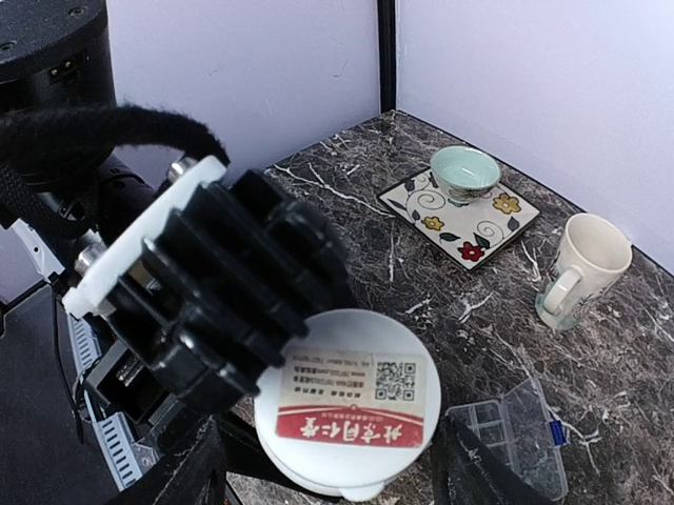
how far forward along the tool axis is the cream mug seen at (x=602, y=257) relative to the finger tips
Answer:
around 263 millimeters
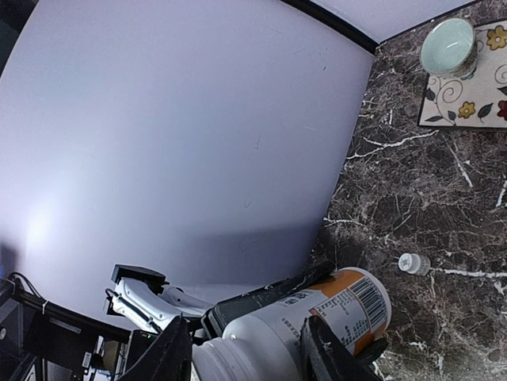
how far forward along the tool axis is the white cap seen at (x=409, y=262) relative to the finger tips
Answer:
around 185 millimeters
